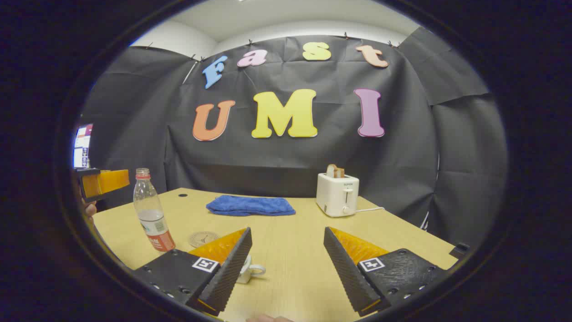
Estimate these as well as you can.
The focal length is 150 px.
* **range to the point at (279, 146):** 820 mm
* **larger camera distance the point at (172, 135) or the point at (398, 100):** The point at (172, 135)
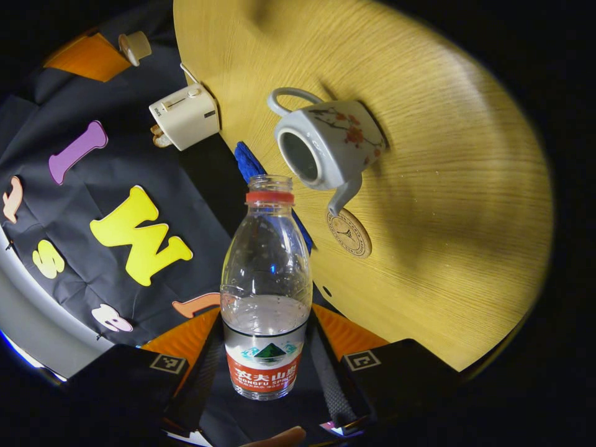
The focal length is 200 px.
* **range to the point at (295, 285):** 106 mm
* **larger camera distance the point at (348, 355) or the point at (186, 207):** The point at (186, 207)
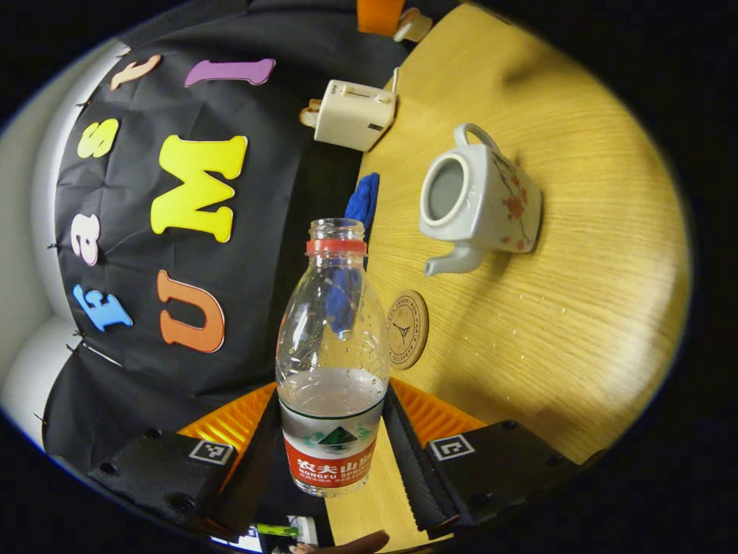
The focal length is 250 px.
* **range to the point at (340, 189):** 615 mm
* **larger camera distance the point at (141, 257) or the point at (397, 121):** The point at (141, 257)
